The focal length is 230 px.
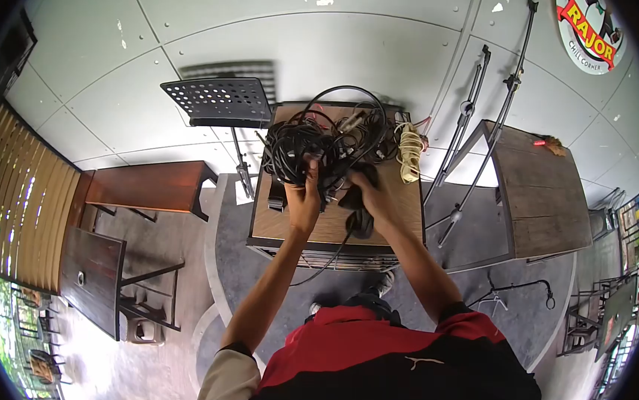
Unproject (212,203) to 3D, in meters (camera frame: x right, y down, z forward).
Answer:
(-0.825, 0.024, 1.633)

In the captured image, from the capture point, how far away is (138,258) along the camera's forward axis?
165.5 cm

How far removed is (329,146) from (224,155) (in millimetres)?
1257

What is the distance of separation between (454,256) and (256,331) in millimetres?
1462

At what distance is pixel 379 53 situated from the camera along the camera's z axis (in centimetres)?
71.3

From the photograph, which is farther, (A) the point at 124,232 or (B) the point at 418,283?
(A) the point at 124,232

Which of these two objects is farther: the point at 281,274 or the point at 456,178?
the point at 456,178

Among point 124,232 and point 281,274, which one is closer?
point 281,274

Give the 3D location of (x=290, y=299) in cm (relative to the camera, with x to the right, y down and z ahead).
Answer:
(-17.8, 61.1, 130.3)

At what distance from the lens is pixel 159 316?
1358mm

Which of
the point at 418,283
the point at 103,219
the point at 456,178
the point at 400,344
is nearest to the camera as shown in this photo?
the point at 400,344

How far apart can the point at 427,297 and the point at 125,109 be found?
1.66 meters

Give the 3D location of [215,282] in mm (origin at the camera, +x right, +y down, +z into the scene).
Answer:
(-701, 557, 1366)

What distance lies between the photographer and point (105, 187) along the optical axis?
1.48 metres

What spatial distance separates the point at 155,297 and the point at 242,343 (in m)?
2.00

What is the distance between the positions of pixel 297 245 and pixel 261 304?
117mm

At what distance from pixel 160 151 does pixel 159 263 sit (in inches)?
39.94

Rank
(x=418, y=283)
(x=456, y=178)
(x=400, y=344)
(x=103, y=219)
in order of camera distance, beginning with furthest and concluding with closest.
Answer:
(x=103, y=219)
(x=456, y=178)
(x=418, y=283)
(x=400, y=344)

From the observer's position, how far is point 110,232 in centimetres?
155.2

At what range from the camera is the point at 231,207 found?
63.35 inches

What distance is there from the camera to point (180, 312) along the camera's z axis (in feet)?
4.88

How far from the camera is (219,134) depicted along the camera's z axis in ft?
4.07

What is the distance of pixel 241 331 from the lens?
1.000 ft
